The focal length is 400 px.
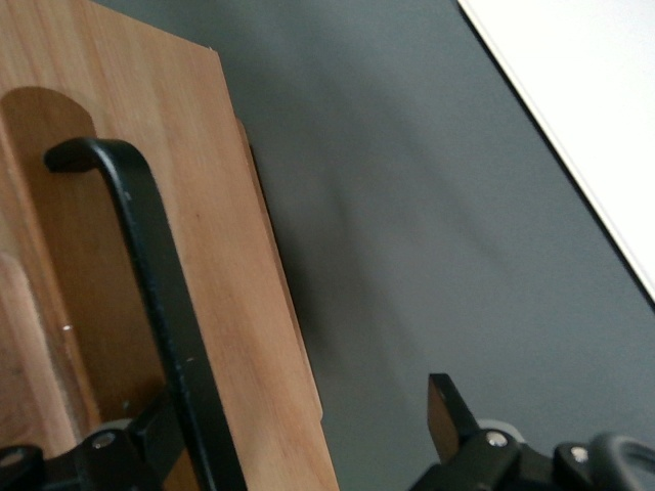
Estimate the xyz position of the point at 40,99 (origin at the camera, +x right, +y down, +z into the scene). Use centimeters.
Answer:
(-9.7, -4.9, 13.0)

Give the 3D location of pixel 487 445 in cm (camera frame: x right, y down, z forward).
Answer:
(3.7, 4.7, 9.2)

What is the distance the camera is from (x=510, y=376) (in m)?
0.345

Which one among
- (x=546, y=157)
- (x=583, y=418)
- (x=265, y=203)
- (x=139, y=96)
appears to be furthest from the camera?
(x=265, y=203)

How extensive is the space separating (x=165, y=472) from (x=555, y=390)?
32.5cm

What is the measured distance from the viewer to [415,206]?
352mm

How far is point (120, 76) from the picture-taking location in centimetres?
16.3

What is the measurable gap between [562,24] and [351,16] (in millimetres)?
167

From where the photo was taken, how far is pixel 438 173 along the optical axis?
33.8 centimetres

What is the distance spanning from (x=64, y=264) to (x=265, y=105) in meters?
0.309

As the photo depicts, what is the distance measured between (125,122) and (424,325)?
0.298 m

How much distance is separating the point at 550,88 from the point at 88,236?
315 mm

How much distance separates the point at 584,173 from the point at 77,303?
1.072 ft

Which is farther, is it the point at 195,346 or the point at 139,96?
the point at 139,96

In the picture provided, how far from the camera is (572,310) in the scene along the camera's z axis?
31.4cm

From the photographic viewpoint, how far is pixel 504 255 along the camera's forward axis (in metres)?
0.328

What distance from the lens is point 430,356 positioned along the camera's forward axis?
1.222 ft

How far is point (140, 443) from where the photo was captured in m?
0.106

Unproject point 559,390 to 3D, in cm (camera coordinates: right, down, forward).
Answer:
(19.2, 12.2, 33.0)

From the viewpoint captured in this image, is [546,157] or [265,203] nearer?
[546,157]

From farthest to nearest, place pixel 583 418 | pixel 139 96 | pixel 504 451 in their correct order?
pixel 583 418
pixel 139 96
pixel 504 451

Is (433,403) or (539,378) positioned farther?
(539,378)

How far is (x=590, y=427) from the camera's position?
325 millimetres
